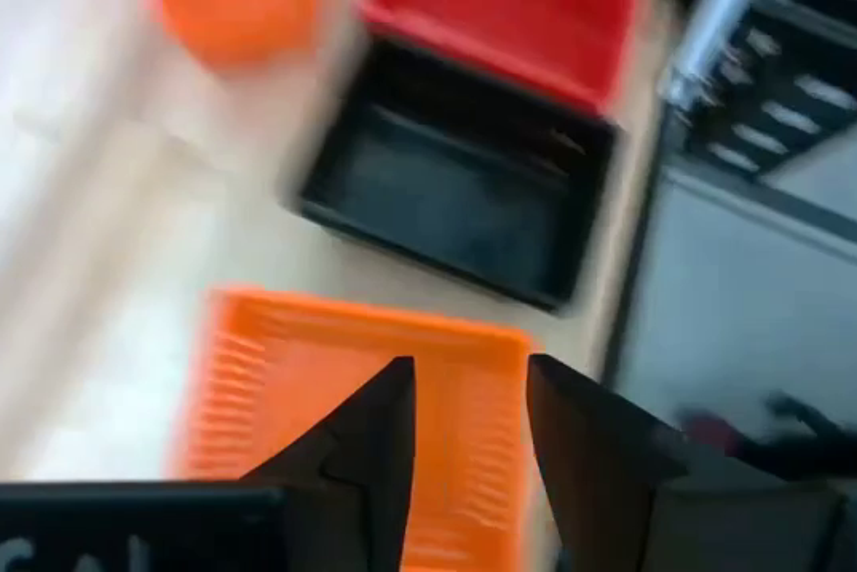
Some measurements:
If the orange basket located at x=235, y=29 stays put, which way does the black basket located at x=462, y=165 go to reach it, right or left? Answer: left
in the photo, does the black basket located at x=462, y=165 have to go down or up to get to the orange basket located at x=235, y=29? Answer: up
